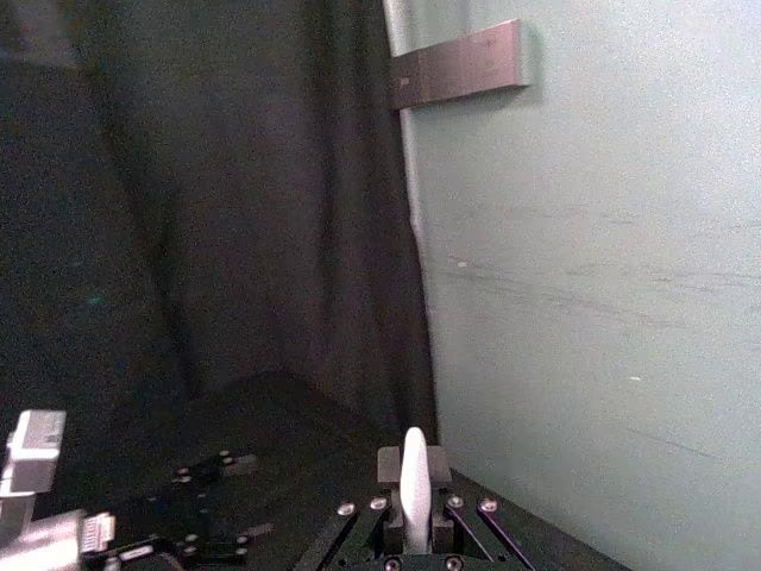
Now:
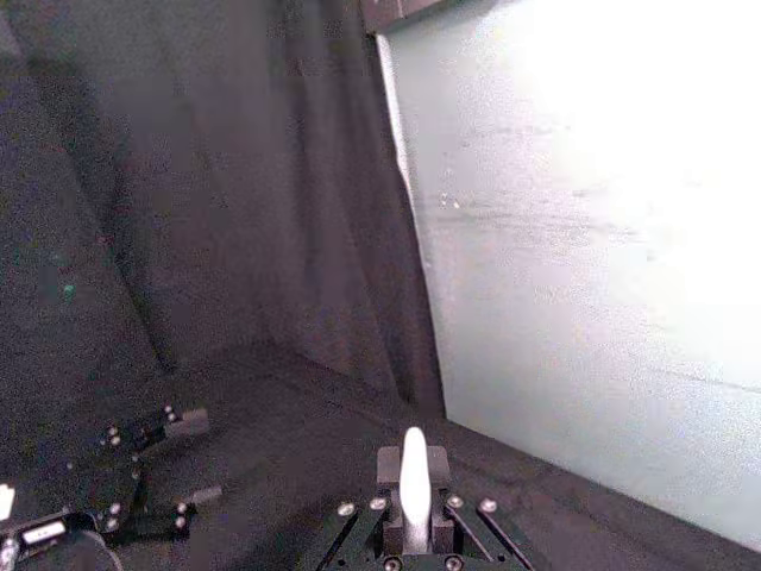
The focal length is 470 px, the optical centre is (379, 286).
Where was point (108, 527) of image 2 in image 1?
[187, 552]
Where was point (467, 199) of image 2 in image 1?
[472, 261]
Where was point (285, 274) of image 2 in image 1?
[305, 313]
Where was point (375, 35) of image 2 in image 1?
[400, 111]
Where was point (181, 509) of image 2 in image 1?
[241, 541]
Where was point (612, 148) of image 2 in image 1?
[601, 239]
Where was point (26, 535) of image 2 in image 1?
[123, 555]
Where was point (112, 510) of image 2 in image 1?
[188, 539]
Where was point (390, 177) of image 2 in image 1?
[404, 233]
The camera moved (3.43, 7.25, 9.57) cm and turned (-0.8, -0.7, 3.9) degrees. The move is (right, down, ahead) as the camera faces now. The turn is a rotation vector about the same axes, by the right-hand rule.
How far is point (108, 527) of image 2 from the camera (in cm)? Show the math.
Same point in image 1: (187, 552)
Lens distortion: small
With the camera's turn undone = (187, 552) rotated by (0.8, 0.7, -3.9) degrees = (213, 554)
Shift in x = 213 − 108 = 105 px
Pixels from centre = 213 − 379 = -166 px
Depth = (focal length × move right − pixels from centre × move ahead) / shift = (470 × 3.43 − (-166) × 9.57) / 105 = (1612.1 − (-1588.62)) / 105 = 3200.72 / 105 = 30.5 cm
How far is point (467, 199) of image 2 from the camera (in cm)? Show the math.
Same point in image 1: (472, 261)
Lens distortion: small
With the camera's turn undone = (472, 261) rotated by (0.8, 0.7, -3.9) degrees = (476, 248)
Shift in y = 248 − 199 = 49 px
Pixels from centre = 248 − 286 = -38 px
Depth = (focal length × move down − pixels from centre × move ahead) / shift = (470 × 7.25 − (-38) × 9.57) / 49 = (3407.5 − (-363.66)) / 49 = 3771.16 / 49 = 77.0 cm
